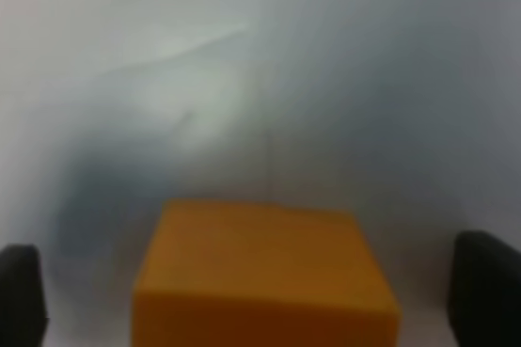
[INFO] the orange cube @ x=263, y=273 distance from fingertips: 2.9cm
